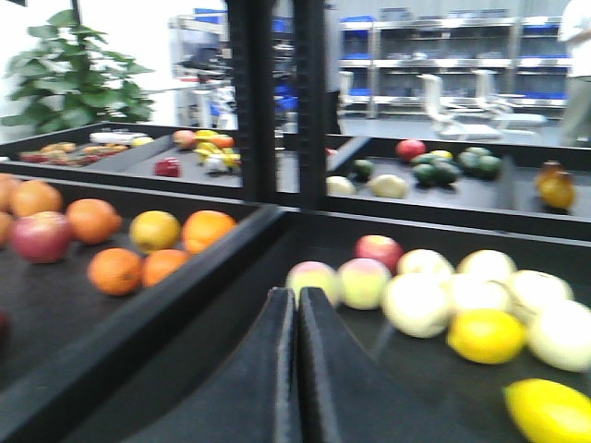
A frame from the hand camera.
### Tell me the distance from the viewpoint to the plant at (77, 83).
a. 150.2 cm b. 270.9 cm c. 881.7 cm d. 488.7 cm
b.

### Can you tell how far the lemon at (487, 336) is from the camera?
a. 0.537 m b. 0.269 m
a.

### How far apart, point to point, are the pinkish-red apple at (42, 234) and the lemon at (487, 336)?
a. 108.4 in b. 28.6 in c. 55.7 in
b.

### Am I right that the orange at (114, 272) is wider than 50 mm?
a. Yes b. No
a.

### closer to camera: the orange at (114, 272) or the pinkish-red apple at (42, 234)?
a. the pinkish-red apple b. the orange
b.

